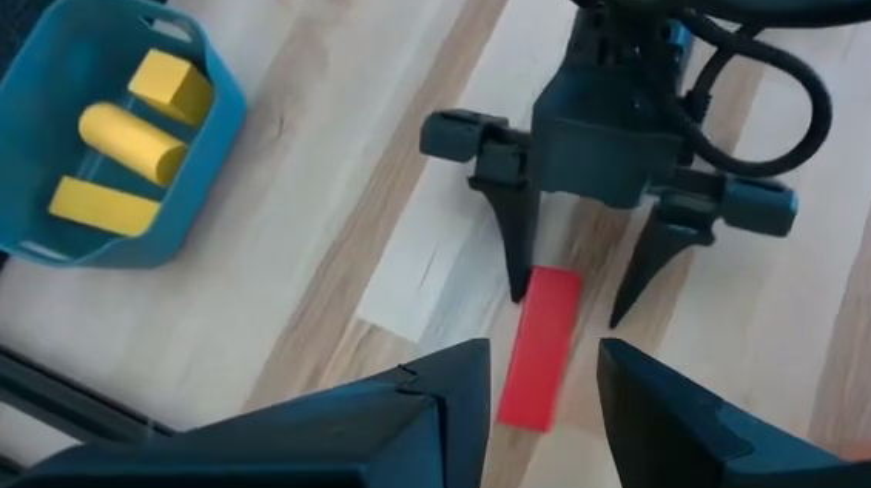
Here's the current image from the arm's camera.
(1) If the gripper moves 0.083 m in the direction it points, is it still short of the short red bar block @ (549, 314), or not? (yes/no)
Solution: Yes.
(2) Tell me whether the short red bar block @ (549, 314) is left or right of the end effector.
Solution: right
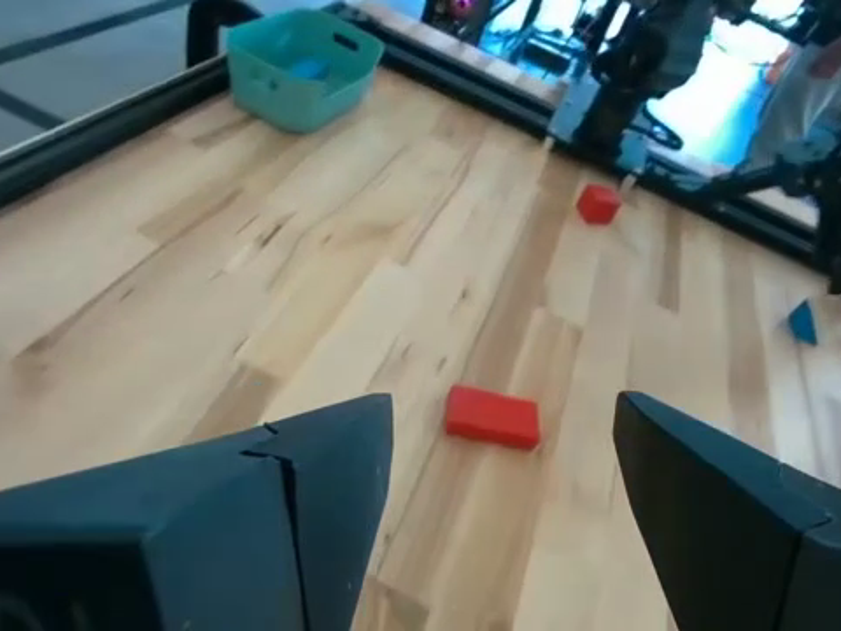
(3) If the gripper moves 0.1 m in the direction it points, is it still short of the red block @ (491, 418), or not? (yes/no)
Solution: Yes.
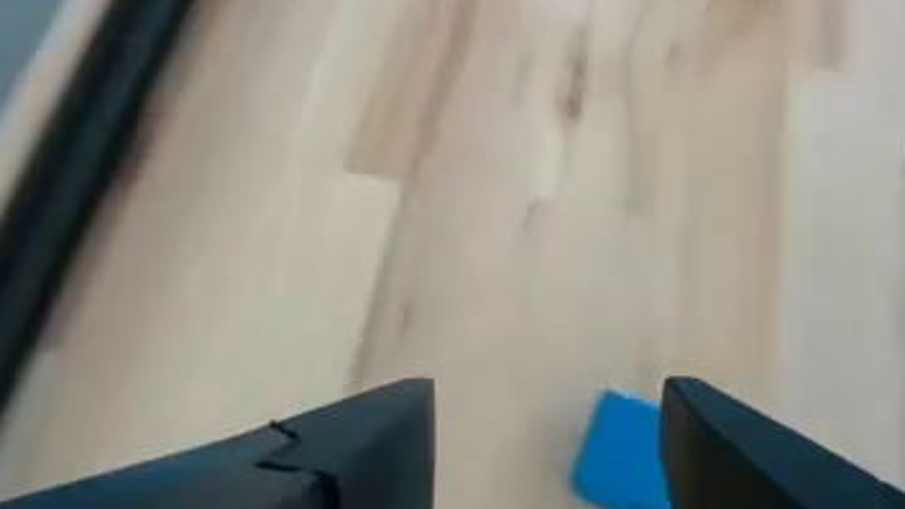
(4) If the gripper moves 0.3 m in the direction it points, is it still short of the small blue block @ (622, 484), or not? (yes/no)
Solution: No.
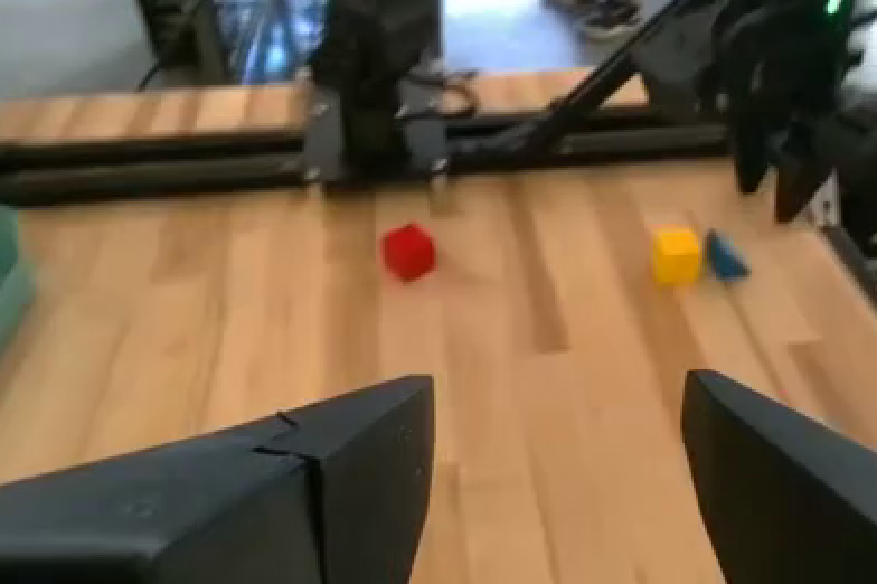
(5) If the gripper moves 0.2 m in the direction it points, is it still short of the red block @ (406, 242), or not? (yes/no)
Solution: Yes.
